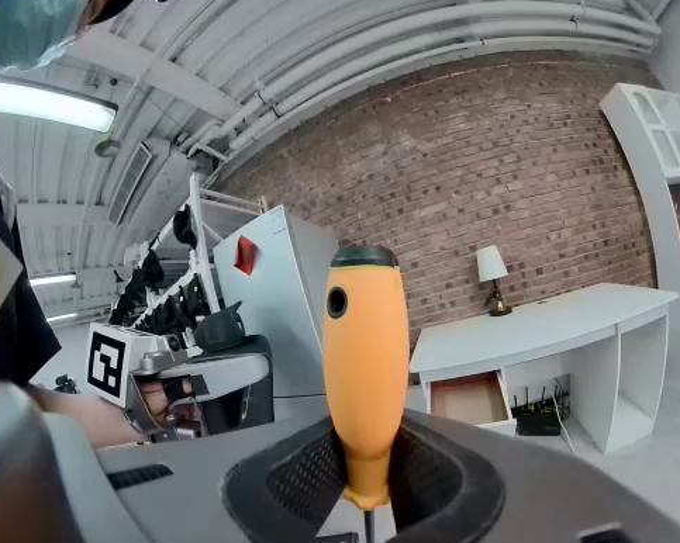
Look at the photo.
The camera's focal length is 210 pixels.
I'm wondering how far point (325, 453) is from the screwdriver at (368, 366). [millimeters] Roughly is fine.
45
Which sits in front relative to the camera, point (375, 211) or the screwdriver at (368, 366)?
screwdriver at (368, 366)
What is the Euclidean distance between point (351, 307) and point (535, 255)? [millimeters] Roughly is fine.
1472
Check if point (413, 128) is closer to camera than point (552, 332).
no
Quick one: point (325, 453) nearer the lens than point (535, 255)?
yes
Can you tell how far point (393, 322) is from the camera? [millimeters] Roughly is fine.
67
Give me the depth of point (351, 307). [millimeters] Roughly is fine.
69
